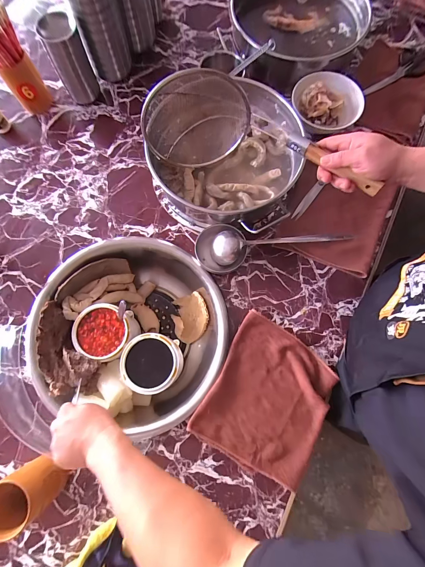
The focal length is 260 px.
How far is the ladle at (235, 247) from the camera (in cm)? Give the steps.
Edges: (196, 239), (351, 239)
Physical span ≈ 35.8 cm
Span in pixels = 351 - 196 = 155 px
Distance from the camera = focal length × physical span / span in pixels = 260 × 35.8 / 155 = 60.1 cm
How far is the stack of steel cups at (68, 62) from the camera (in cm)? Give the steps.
Edges: (47, 10), (93, 103)
Physical span ≈ 25.1 cm
Span in pixels = √((93 - 47)² + (103 - 10)²) = 104 px
Distance from the camera = focal length × physical span / span in pixels = 260 × 25.1 / 104 = 62.8 cm
